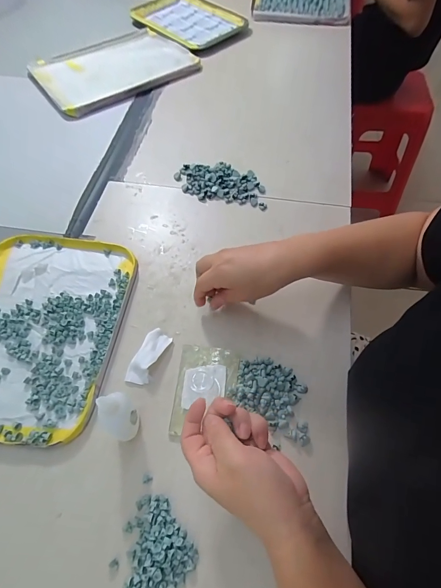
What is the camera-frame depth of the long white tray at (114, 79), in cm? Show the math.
Edge pixels: (44, 94), (188, 49)
True span parallel to the image plane ≈ 31.4 cm
Apparent span = √((188 − 44)² + (94 − 49)²) = 151 px
Focal length ≈ 320 px
Distance from the camera = focal length × true span ÷ apparent span = 320 × 31.4 ÷ 151 = 66.5 cm
